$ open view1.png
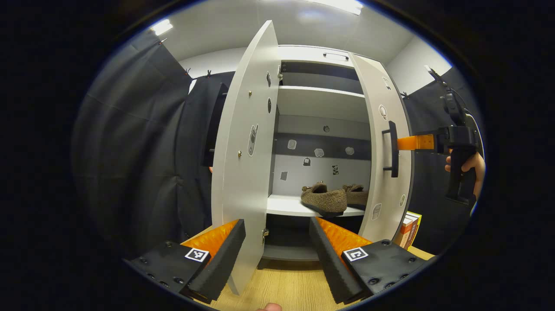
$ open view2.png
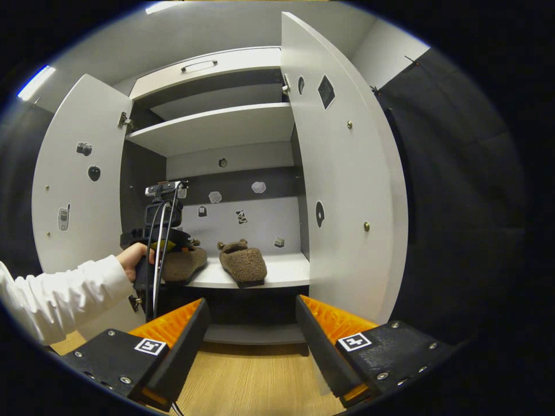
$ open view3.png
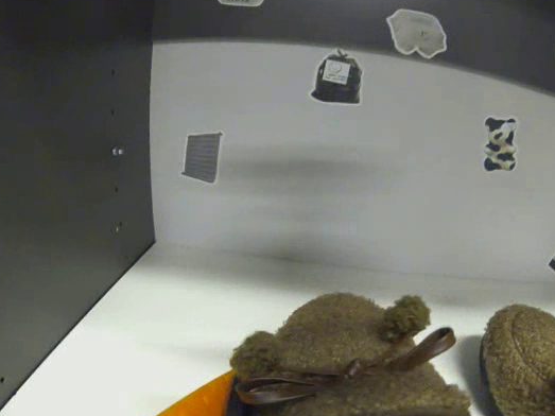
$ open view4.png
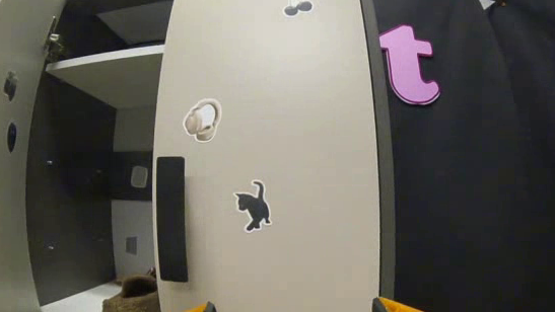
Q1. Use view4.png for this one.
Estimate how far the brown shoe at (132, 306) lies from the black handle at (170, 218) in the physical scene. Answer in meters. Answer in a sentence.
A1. A string stretched from the black handle at (170, 218) to the brown shoe at (132, 306) would measure 0.174 metres.

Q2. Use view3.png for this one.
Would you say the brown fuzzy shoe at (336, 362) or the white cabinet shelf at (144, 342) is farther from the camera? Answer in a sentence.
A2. Out of the brown fuzzy shoe at (336, 362) and the white cabinet shelf at (144, 342), the one further from the camera is the white cabinet shelf.

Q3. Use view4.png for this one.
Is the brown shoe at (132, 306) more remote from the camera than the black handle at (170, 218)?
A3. Yes

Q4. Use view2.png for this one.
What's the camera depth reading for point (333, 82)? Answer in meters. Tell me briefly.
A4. The image puts point (333, 82) at a depth of 0.136 metres.

